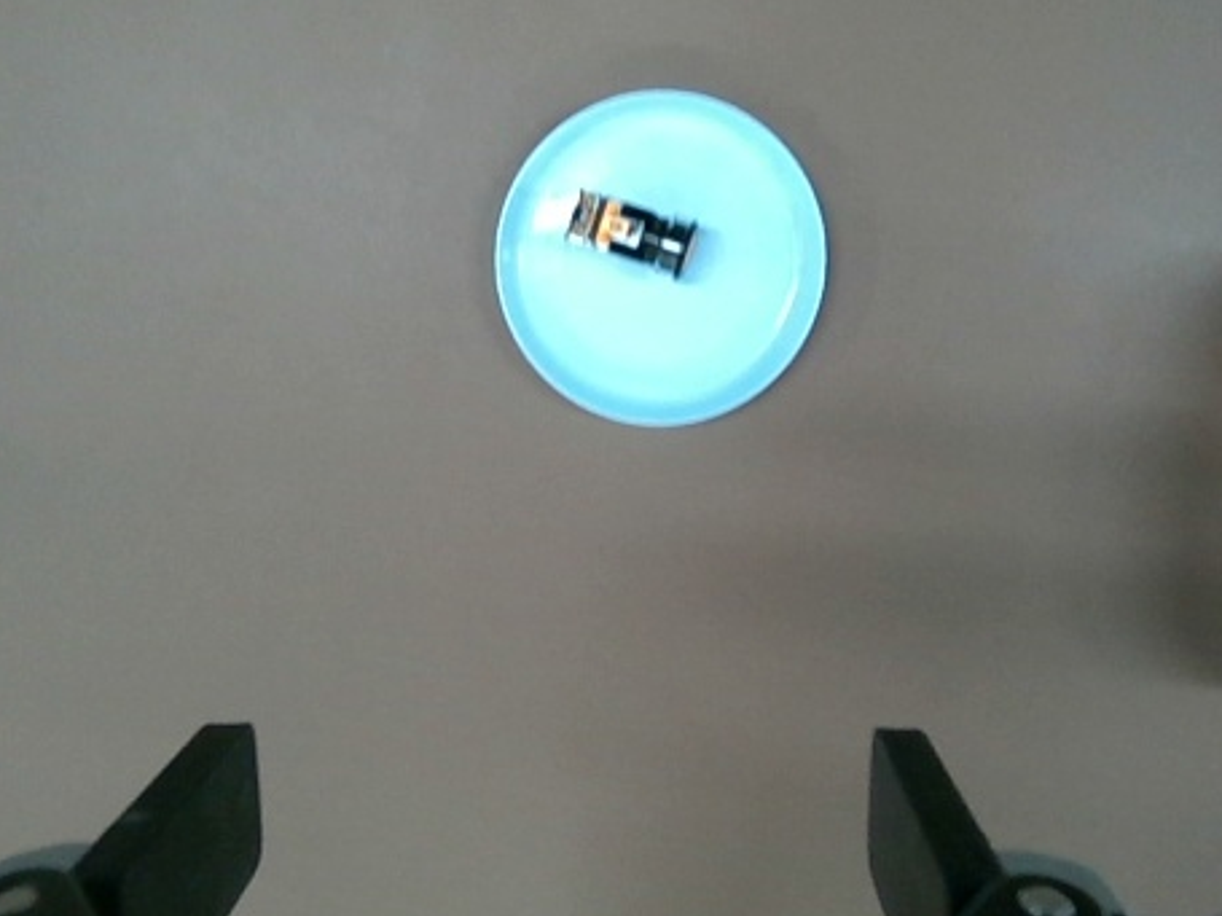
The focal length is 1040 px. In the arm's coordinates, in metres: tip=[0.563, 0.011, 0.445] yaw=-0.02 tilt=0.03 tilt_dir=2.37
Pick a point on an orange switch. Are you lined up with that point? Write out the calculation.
Orange switch: at (637, 229)
Where the gripper would land: (631, 448)
Offset right in the image ≈ 0.007 m
Offset up in the image ≈ 0.123 m
Image right, in the arm's axes = (cos(yaw), sin(yaw)) = (cos(-0.02), sin(-0.02)) = (1.000, -0.020)
Image up, in the arm's axes = (-sin(yaw), cos(yaw)) = (0.020, 1.000)
Move = offset right · image right + offset up · image up = 0.007 · (1.000, -0.020) + 0.123 · (0.020, 1.000) = (0.009, 0.123) m
Goal = tip + move = (0.563, 0.011) + (0.009, 0.123) = (0.572, 0.134) m
Distance to move = √(0.009² + 0.123²) = 0.123 m
Lined up (within 0.02 m)? 0.123 ≥ 0.02, so no
